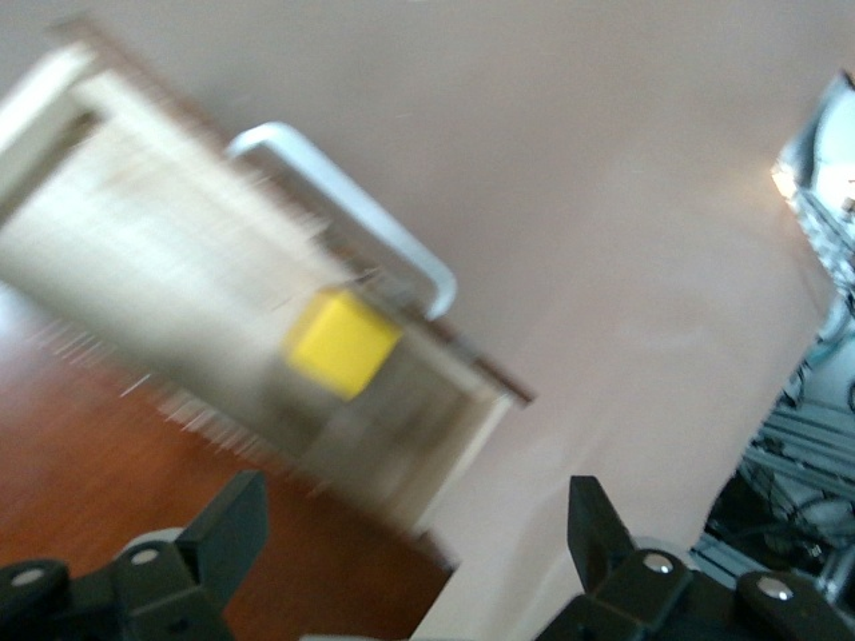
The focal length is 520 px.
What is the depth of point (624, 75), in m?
0.577
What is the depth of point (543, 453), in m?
0.609
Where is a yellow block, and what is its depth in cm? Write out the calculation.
Location: (341, 346)
Opposite edges: (301, 316), (377, 370)
Apparent span = sqrt((377 - 301)**2 + (370 - 316)**2) = 93 px
True span ~ 6.2 cm
Depth = focal length * true span / apparent span = 520 * 6.2 / 93 = 34.7 cm
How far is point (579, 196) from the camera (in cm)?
57.7
